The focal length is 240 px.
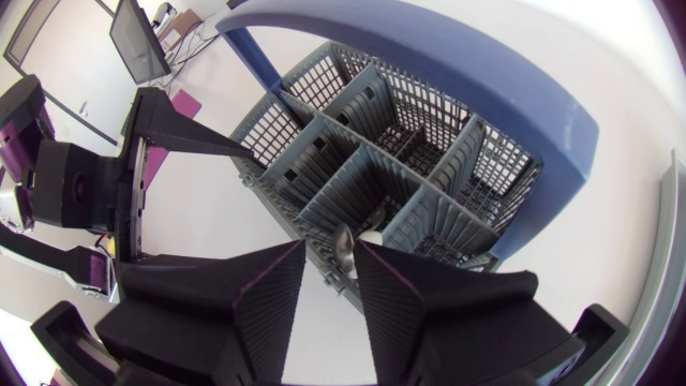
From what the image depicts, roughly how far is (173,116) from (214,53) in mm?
692

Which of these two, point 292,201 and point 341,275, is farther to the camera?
point 292,201

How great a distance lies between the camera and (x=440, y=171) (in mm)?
144

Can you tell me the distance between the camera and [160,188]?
0.45 m

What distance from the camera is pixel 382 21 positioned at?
0.157ft

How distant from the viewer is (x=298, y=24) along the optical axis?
0.212ft

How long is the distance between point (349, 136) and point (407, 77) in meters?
0.07

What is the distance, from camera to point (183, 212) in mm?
379

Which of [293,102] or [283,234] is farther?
[283,234]

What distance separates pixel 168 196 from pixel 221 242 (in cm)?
21.2

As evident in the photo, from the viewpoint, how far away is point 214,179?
1.231 feet

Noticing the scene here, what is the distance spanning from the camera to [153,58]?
1.869 feet

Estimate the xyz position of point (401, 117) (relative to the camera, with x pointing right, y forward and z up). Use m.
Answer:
(0.068, 0.233, 0.064)

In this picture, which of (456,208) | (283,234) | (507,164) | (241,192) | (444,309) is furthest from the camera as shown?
(241,192)

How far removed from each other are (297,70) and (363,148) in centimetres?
11.0

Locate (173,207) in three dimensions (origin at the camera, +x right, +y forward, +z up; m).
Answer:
(-0.312, 0.400, -0.052)

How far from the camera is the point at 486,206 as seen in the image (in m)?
0.19

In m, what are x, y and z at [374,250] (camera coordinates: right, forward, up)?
(0.015, 0.086, -0.025)

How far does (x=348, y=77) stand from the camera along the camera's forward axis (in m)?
0.23

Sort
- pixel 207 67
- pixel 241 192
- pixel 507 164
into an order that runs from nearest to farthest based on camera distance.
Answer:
pixel 507 164
pixel 241 192
pixel 207 67

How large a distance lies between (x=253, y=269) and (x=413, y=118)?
0.682 ft

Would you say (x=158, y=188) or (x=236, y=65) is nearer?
(x=158, y=188)

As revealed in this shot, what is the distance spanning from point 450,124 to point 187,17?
7.237ft
